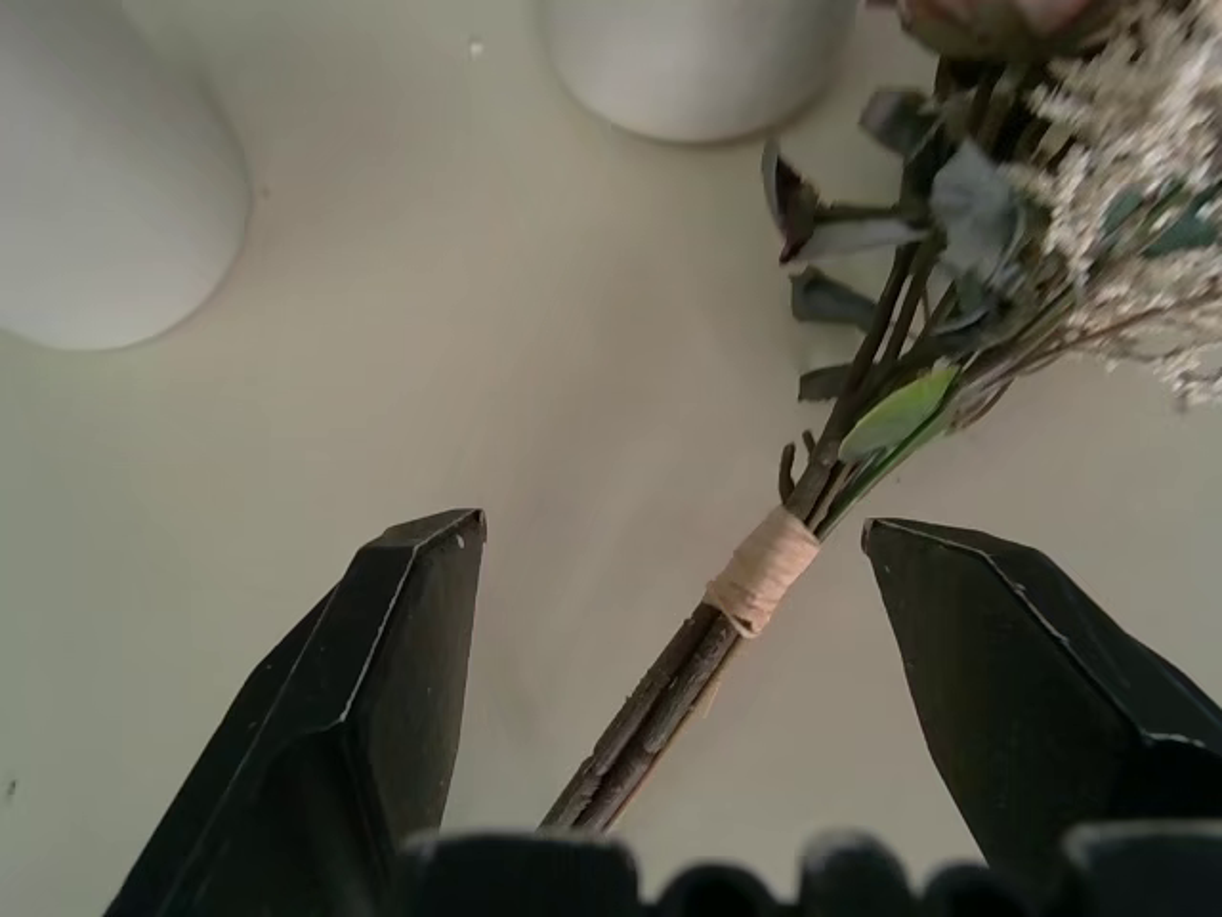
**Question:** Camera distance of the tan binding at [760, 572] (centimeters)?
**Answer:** About 14.0 centimeters.

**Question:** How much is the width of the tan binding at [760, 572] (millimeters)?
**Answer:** I'd put it at 12 millimeters.

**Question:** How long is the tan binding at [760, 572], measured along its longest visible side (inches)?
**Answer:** Maybe 0.9 inches.

